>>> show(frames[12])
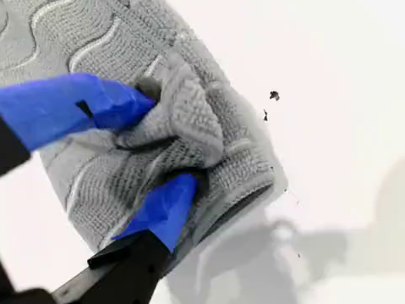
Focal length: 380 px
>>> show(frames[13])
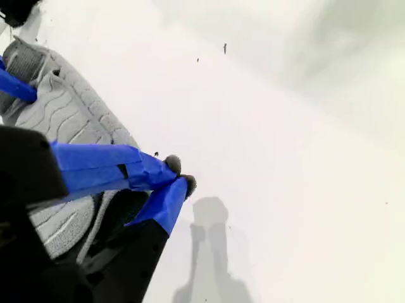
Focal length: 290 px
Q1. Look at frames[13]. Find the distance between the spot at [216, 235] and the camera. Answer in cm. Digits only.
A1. 14.8

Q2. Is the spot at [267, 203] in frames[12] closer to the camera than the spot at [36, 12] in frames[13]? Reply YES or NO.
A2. YES

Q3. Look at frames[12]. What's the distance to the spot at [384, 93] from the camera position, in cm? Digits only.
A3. 13.0

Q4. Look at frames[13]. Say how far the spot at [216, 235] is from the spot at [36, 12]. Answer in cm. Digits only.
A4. 52.9

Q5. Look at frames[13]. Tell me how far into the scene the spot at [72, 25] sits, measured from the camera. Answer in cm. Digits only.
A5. 35.7

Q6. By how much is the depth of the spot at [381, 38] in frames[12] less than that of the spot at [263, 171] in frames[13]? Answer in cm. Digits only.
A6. 2.1

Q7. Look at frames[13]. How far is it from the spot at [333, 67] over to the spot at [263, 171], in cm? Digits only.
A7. 6.5

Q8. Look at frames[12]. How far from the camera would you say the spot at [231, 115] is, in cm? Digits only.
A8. 14.8

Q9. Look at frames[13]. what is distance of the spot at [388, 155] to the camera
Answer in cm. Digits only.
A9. 12.2

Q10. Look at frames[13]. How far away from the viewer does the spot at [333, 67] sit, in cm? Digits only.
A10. 14.8

